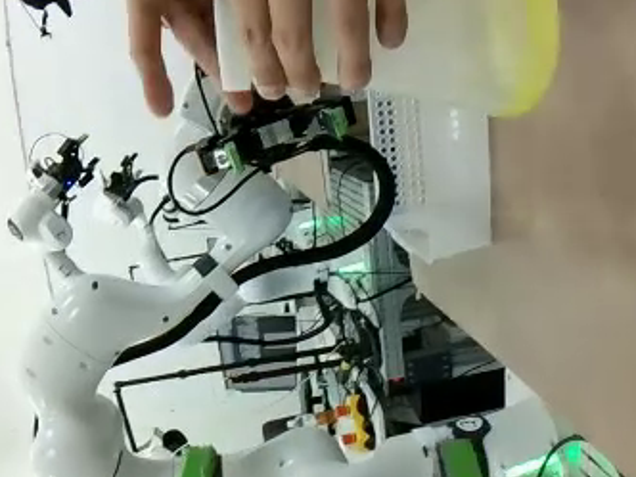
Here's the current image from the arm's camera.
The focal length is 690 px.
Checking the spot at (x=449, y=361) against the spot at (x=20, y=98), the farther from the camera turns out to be the spot at (x=20, y=98).
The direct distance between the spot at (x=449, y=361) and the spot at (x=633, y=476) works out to 1.63 m.
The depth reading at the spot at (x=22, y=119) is 4.15 m.
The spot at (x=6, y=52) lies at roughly 4.00 m from the camera.
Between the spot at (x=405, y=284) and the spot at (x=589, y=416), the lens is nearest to the spot at (x=589, y=416).
